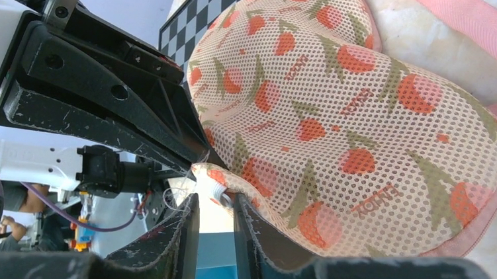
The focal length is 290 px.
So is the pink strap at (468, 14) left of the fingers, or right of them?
right
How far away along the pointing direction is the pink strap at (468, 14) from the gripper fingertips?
Still 0.114 m.
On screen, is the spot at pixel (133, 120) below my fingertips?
No.
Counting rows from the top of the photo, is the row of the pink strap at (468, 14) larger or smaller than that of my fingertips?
The row number is smaller for the pink strap at (468, 14).
